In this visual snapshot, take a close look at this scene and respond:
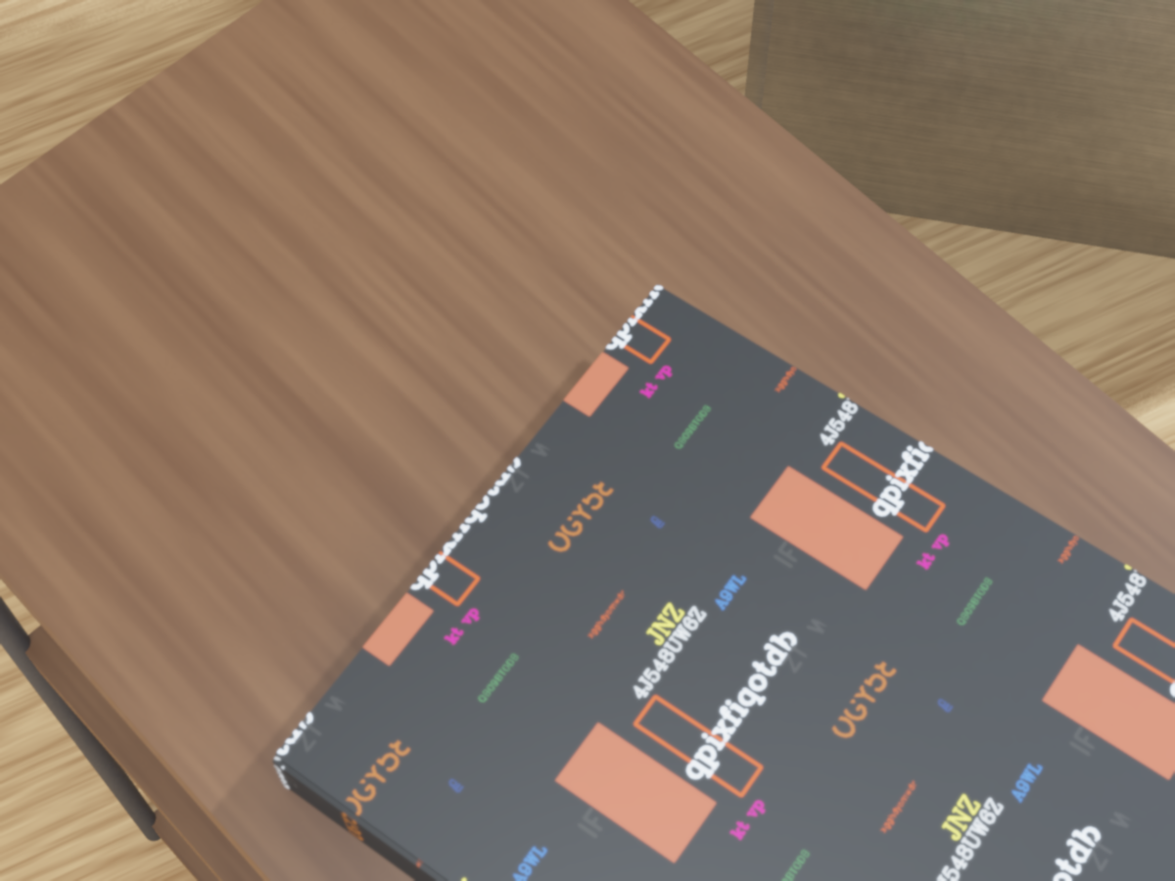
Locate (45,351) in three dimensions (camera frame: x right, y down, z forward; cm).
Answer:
(-11.7, -1.9, 42.7)

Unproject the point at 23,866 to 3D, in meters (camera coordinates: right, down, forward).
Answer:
(-0.221, 0.167, 0.773)

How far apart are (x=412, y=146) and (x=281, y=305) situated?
0.165 feet

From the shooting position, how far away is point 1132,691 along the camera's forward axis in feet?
1.224

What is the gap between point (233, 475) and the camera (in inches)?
16.28

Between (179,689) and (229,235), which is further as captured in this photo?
(229,235)

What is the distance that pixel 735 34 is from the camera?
95.6 cm

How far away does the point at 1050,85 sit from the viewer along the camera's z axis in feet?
2.647

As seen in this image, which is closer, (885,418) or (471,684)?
(471,684)

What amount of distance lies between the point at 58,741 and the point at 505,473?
1.514 ft

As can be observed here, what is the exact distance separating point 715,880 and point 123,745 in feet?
0.906

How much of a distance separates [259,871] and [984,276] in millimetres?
586

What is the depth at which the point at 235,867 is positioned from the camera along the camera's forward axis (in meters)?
0.565

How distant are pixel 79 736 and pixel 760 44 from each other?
395mm

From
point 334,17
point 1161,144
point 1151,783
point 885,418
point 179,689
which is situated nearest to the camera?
point 1151,783

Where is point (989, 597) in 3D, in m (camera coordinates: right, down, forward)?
(0.078, 0.030, 0.382)

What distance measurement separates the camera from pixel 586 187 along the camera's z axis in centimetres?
44.6

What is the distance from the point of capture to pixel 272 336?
429 mm

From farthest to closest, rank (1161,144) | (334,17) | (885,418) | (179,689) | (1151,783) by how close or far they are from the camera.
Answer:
(1161,144) > (334,17) > (885,418) > (179,689) > (1151,783)

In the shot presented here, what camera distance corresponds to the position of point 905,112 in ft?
2.757

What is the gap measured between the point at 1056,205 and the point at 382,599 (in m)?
0.556

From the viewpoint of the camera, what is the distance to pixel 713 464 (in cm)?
39.5

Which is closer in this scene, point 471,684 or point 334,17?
point 471,684
